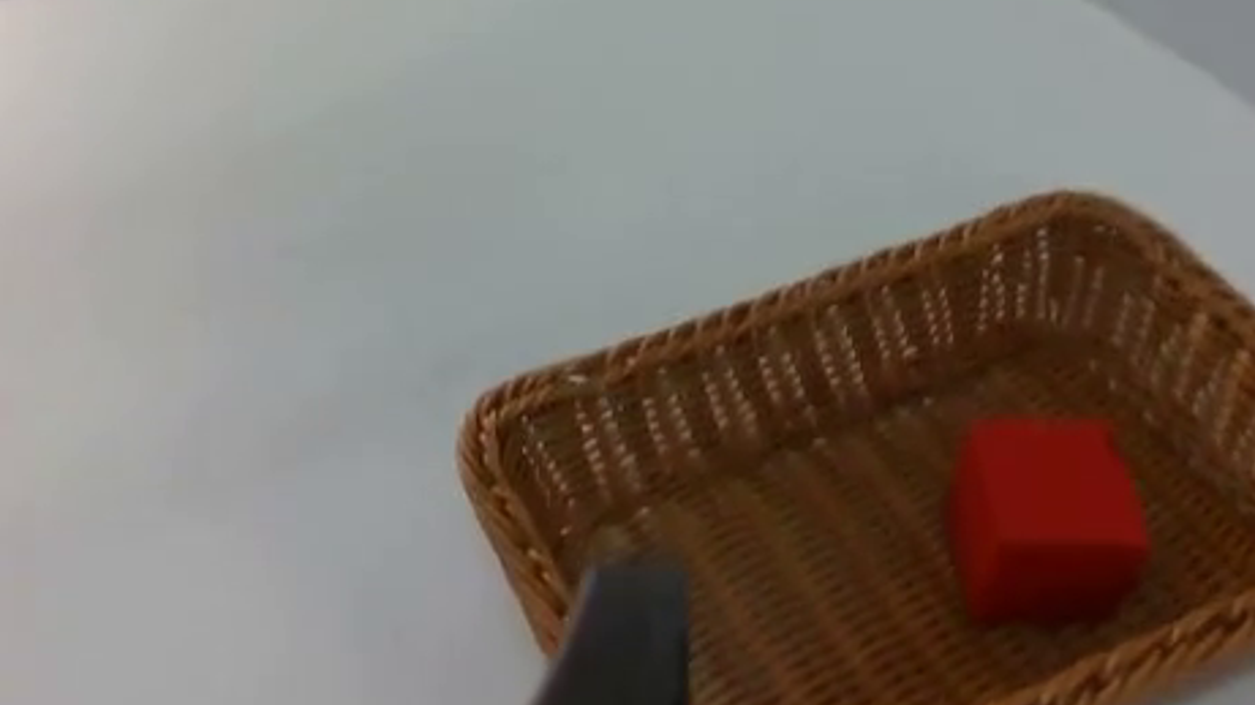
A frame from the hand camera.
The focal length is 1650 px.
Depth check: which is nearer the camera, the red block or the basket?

red block

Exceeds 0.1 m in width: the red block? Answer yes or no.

No

